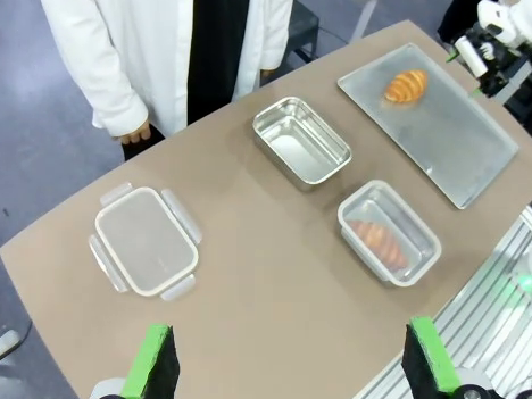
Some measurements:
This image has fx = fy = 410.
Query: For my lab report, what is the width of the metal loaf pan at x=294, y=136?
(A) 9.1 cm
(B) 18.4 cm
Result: B
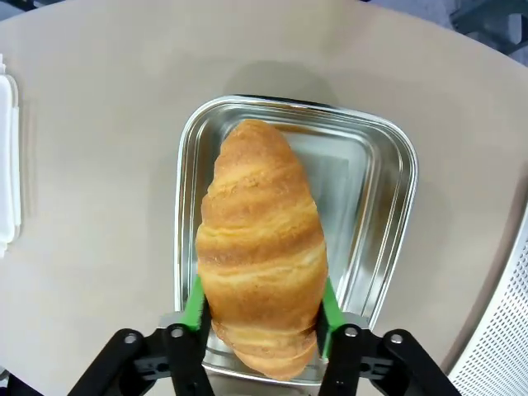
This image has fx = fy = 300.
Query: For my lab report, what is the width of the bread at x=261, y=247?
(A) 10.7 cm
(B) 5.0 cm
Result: B
